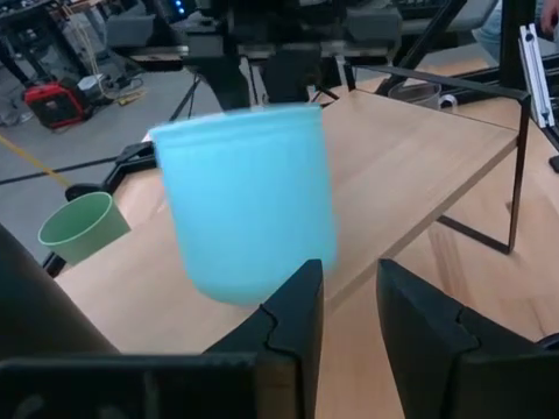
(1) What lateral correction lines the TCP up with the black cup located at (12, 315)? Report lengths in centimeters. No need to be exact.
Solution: left by 13
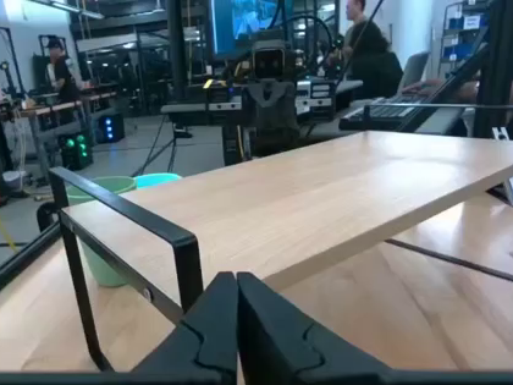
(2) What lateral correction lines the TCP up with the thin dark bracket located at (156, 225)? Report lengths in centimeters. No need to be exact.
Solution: left by 3
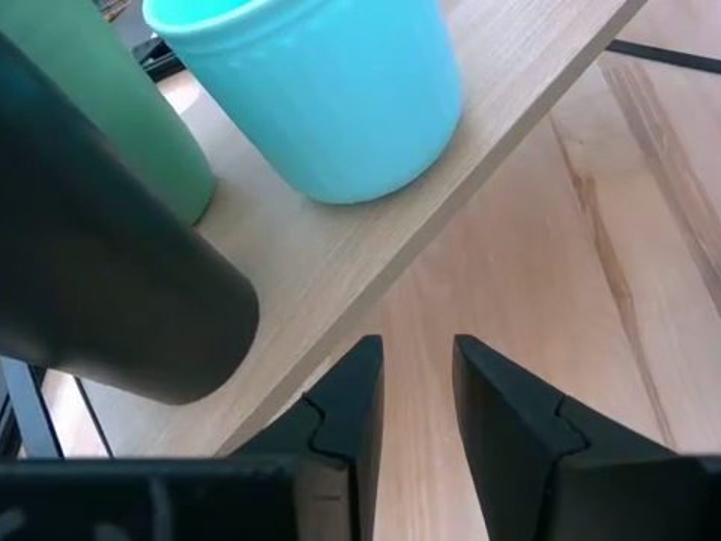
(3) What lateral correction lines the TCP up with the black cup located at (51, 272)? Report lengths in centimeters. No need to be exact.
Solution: left by 9
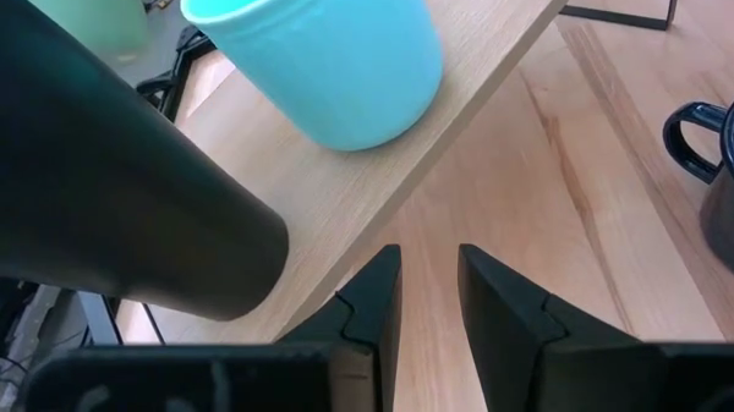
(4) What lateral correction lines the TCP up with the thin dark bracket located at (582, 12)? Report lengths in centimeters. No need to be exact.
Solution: right by 17
